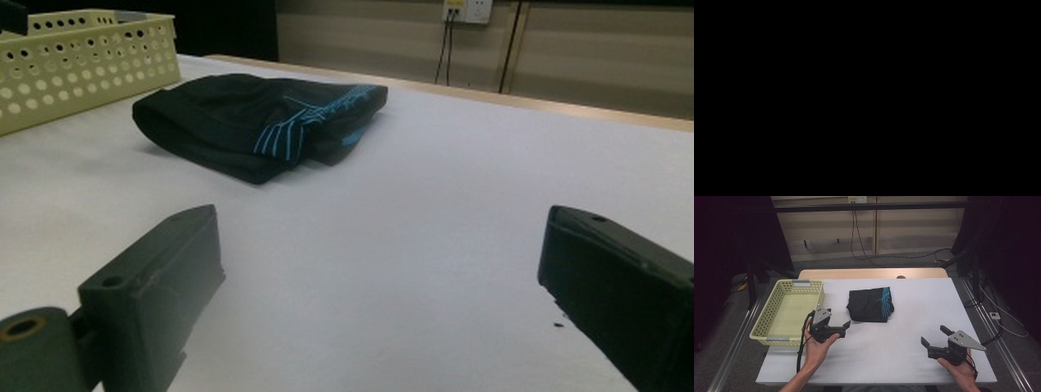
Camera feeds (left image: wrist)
**i need the depth for the spot at pixel (265,363)
Roughly is fine. Write numbers in words.**
One hundred fifty millimetres.

**Identify whichever of the spot at pixel (231,328) and the garment near (256,123) lies farther from the camera.**
The garment near (256,123).

**Given 200 millimetres, is the spot at pixel (503,340) nearer the camera than that?**
Yep.

**Give me the direct distance from the spot at pixel (503,340) to the garment near (256,123). Roughly is fine. Write numbers in words.**
Two hundred thirty-seven millimetres.

**Compare the depth of the spot at pixel (285,233) and the spot at pixel (146,172); which is closer to the camera?**
The spot at pixel (285,233).

**How far is the spot at pixel (604,180) from where the picture was taken? Roughly is fine. Write numbers in words.**
Two hundred sixty millimetres.

**What's the distance between the spot at pixel (241,53) and the spot at pixel (604,180)? Roughly is fine. Write numbers in words.**
One thousand four hundred millimetres.

